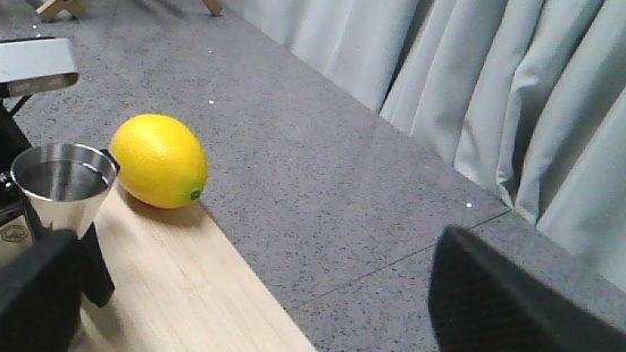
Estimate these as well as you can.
- Can you estimate how wide the cup at column 64, row 181 actually is?
a: 3.4 inches
b: 1.7 inches
c: 2.4 inches
- b: 1.7 inches
- I'm trying to figure out if the cup at column 64, row 181 or the lemon at column 157, row 150 is closer to the camera. Which?
a: the cup
b: the lemon
- a: the cup
- dist the lemon at column 157, row 150 to the cup at column 64, row 181?
a: 5.3 inches
b: 3.5 inches
- a: 5.3 inches
